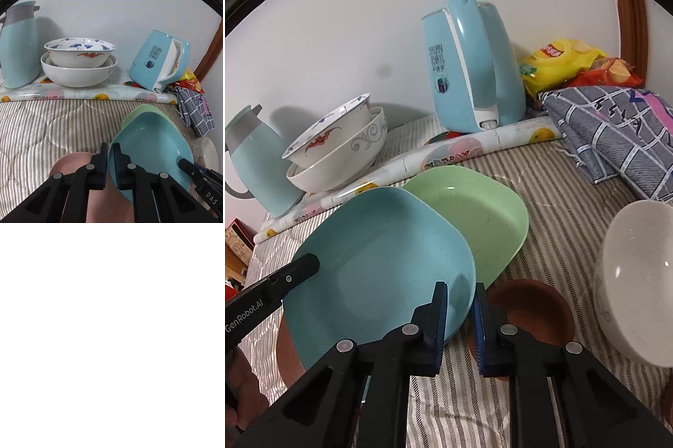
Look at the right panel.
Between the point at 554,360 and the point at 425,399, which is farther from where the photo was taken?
the point at 425,399

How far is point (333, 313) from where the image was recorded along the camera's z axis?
0.148 m

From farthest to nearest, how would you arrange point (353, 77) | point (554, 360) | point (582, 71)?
point (353, 77), point (582, 71), point (554, 360)

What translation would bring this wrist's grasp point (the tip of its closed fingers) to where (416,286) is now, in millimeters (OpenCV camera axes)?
(-31, 2, 20)

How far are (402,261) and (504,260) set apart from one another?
3.26 inches

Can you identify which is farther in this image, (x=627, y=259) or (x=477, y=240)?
(x=477, y=240)

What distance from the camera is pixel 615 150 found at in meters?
0.154

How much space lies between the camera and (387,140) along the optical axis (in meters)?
0.373

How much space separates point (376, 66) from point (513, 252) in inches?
15.73

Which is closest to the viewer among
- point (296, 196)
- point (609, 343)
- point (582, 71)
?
point (609, 343)

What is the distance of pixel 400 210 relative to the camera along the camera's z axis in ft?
0.559

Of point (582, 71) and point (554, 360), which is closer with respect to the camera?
point (554, 360)

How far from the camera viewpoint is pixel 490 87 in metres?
0.197

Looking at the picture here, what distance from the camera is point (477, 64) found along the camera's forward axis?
16.6 centimetres

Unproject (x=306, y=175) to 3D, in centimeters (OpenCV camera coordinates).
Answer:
(-19.7, -6.9, 23.9)

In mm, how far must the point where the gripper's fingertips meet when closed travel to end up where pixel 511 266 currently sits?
68

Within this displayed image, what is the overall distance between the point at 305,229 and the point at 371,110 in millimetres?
224

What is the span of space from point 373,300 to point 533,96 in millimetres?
358

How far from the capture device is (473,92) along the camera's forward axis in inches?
8.08

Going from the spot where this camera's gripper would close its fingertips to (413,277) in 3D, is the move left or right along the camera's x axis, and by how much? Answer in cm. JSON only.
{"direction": "left", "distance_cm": 3.4}

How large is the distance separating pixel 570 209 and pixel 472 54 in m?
0.186

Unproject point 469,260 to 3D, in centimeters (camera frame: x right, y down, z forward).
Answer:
(1.2, 2.1, 11.9)

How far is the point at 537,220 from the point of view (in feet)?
0.635

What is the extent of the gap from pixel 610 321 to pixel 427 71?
17.53 inches

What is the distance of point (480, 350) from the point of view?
68 millimetres

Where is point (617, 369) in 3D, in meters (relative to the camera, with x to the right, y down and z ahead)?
(0.131, 0.112, 0.095)

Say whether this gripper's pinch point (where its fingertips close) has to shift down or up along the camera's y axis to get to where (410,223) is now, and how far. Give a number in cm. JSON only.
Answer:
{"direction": "up", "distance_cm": 4.3}
